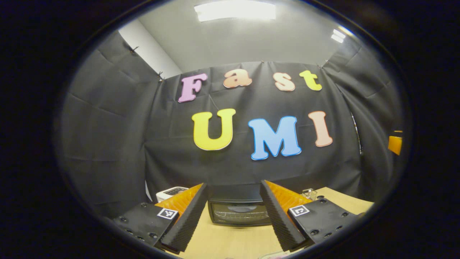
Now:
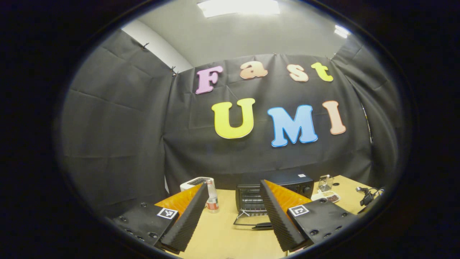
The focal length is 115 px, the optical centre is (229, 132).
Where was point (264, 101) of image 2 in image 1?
[245, 112]
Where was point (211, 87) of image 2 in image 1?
[193, 96]
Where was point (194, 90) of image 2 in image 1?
[177, 98]
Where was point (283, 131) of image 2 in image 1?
[264, 144]
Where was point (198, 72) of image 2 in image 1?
[183, 79]
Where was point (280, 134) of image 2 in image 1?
[261, 147]
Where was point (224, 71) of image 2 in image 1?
[209, 78]
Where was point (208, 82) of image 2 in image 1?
[192, 90]
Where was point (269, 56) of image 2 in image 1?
[256, 64]
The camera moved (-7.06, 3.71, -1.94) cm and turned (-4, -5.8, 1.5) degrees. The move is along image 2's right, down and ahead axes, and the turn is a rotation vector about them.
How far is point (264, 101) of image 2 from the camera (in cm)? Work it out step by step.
Same point in image 1: (245, 112)
Lens distortion: too large to triangulate
Depth by eye ≈ 85.1 cm
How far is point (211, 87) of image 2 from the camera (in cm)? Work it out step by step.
Same point in image 1: (193, 96)
Lens distortion: too large to triangulate
Depth by eye ≈ 102.1 cm
